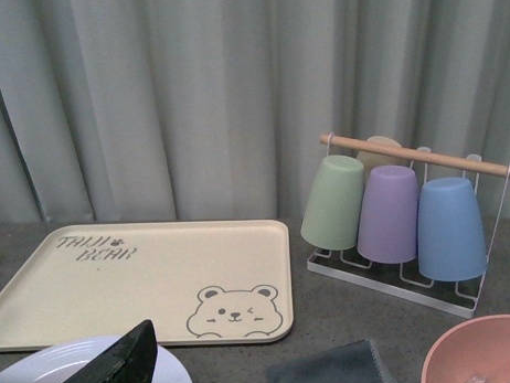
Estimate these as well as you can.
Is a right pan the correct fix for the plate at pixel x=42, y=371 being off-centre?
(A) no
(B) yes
(A) no
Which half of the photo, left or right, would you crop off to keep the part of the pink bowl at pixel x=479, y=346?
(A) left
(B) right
(A) left
